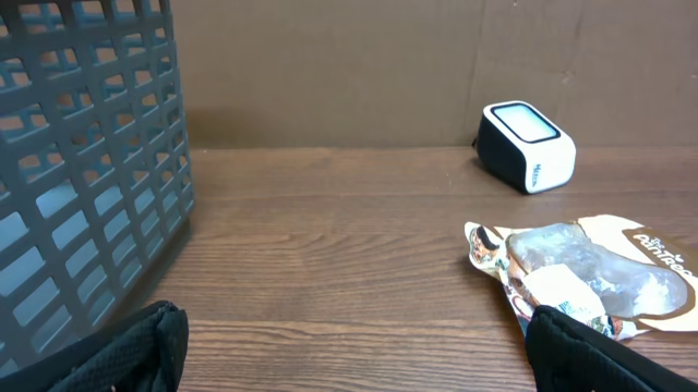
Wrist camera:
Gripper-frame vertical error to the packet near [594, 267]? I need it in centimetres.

11.3 cm down

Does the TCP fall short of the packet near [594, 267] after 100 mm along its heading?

yep

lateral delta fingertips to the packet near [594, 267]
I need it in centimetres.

20.8 cm right

